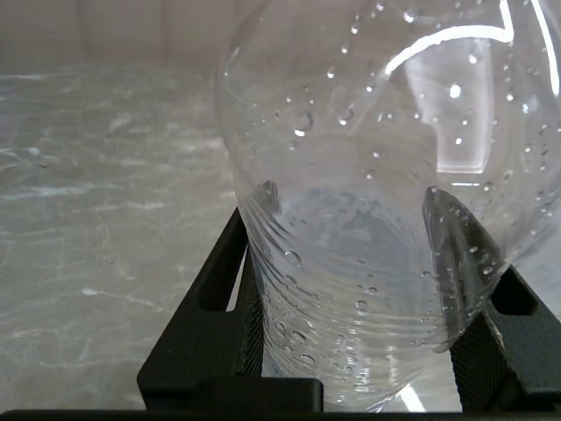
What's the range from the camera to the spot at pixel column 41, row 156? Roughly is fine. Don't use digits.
Two hundred forty-six millimetres.
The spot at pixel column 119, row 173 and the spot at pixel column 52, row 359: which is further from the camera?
The spot at pixel column 119, row 173.
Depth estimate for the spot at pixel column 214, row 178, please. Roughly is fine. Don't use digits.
Two hundred sixty-one millimetres.
